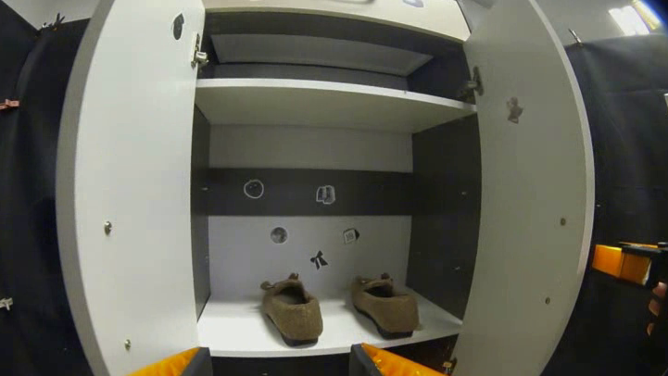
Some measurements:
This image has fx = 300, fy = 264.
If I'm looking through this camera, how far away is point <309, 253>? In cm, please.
The camera is 67.1 centimeters from point <309, 253>.
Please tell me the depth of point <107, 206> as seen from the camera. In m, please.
Roughly 0.141 meters.
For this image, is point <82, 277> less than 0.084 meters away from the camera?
No.
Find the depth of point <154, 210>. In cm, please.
It's about 22.9 centimeters away.
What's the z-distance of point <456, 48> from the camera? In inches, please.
Point <456, 48> sits about 20.9 inches away.
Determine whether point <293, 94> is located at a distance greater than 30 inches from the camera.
No.
